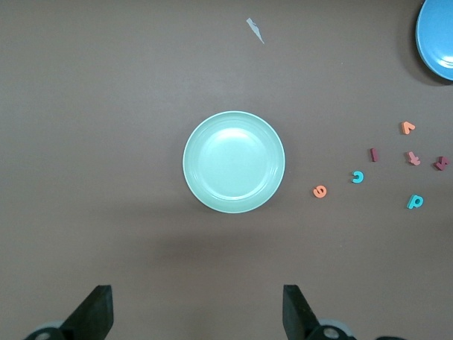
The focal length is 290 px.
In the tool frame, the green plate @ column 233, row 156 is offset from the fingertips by 4.3 cm right, 7.7 cm up and 41.7 cm forward.
